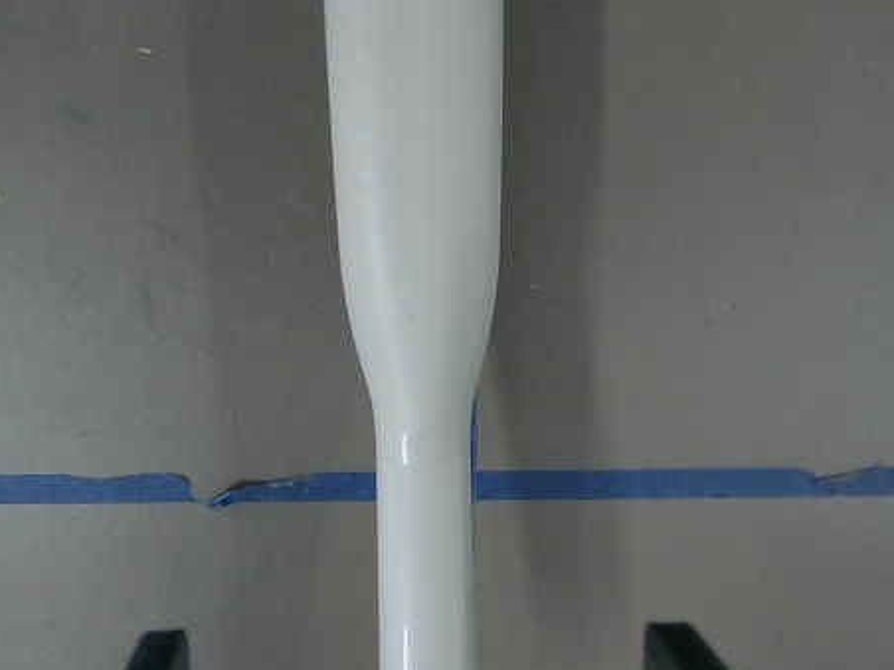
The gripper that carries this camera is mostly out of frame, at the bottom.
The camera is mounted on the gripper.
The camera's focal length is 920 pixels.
Distance from the end of the fingers to the white brush at (412, 250), please. 9.0 centimetres.
